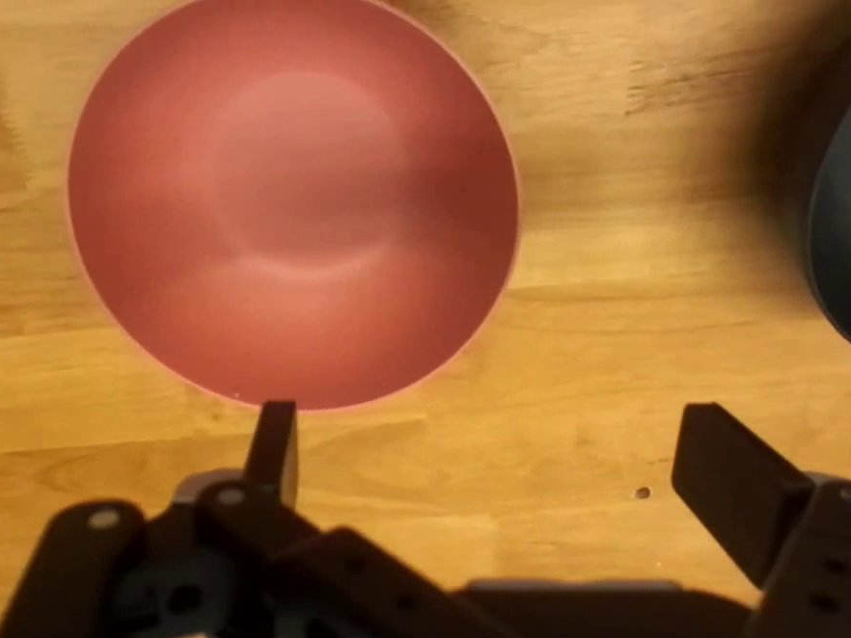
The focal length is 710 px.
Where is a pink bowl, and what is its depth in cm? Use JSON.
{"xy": [293, 181], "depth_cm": 32.2}
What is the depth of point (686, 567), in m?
0.453
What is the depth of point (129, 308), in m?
0.296
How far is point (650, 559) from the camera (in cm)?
45.0
